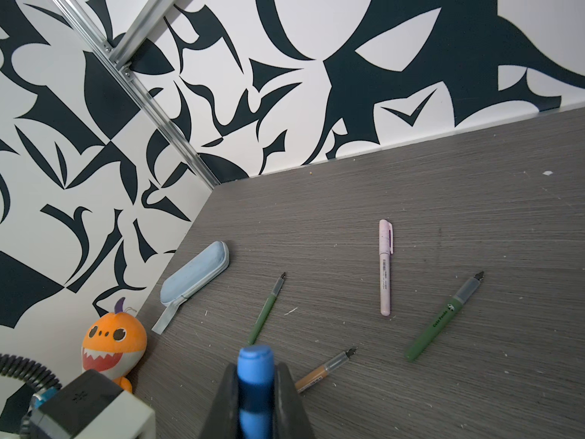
**Relative to the gripper's current aim, how far over and up or down is the blue pen cap at (255, 360) in centimetres?**
0.2 centimetres to the left and 1.4 centimetres up in the gripper's own frame.

**Could you tell me how far to the left or right the pink pen at (385, 268) is from the fingers in centimetres?**
It comes to 16.7 centimetres to the right.

**The orange-brown pen at (326, 368), left of the hand or right of it?**
My answer: right.

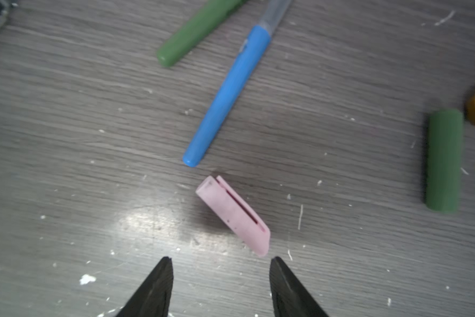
**Relative to the gripper's current aim, how far over and up or down is the blue pen at (227, 92) in centimetres?**
0.1 centimetres to the right and 7.6 centimetres up in the gripper's own frame.

**Could you tell me how far to the left or right the pink cap at (234, 216) is from the fingers in centimetres?**
It comes to 0.5 centimetres to the right.

**The green pen at (197, 31), left of the hand or right of it?**
My answer: left.

